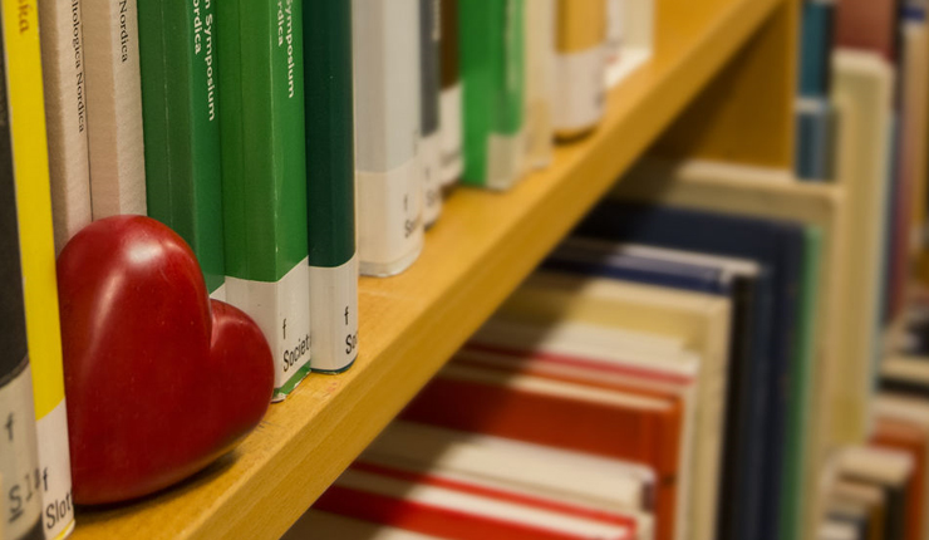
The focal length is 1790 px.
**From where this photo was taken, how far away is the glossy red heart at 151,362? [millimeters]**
Approx. 554 mm

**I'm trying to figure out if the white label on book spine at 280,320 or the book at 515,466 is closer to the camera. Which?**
The white label on book spine

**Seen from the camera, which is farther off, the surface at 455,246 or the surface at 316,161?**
The surface at 455,246

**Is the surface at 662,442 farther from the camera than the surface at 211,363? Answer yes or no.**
Yes

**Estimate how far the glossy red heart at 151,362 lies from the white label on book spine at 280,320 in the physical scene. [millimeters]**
Approx. 64 mm

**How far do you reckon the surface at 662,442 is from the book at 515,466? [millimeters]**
Approx. 94 mm

